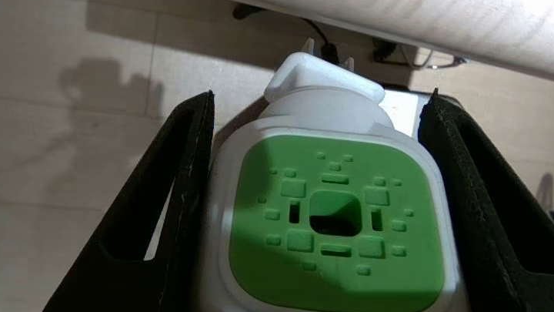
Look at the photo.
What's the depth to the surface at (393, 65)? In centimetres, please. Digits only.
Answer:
104.3
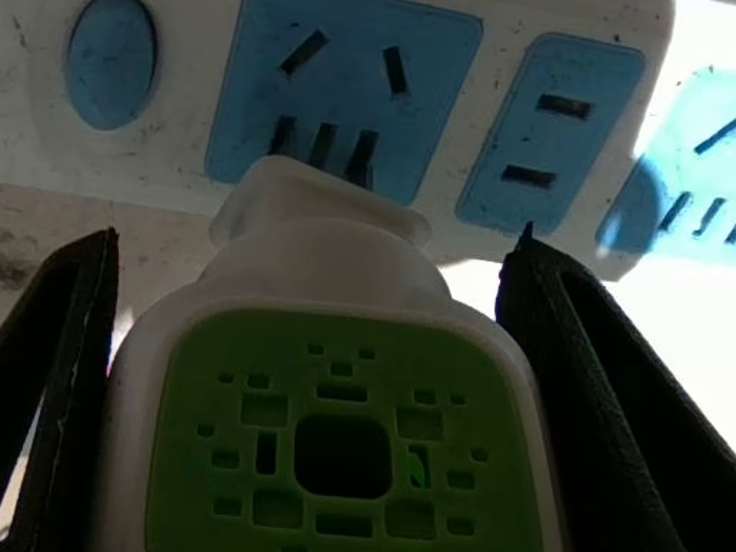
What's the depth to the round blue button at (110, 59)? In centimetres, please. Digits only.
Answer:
13.6
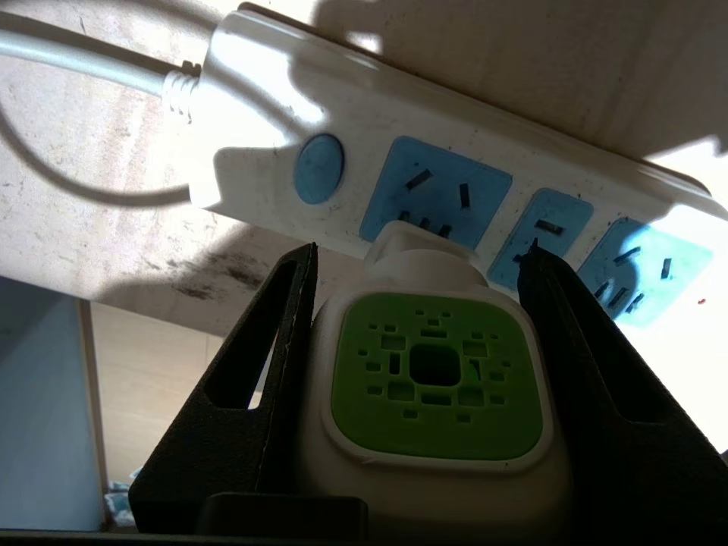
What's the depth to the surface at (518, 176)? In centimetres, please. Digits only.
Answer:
14.5
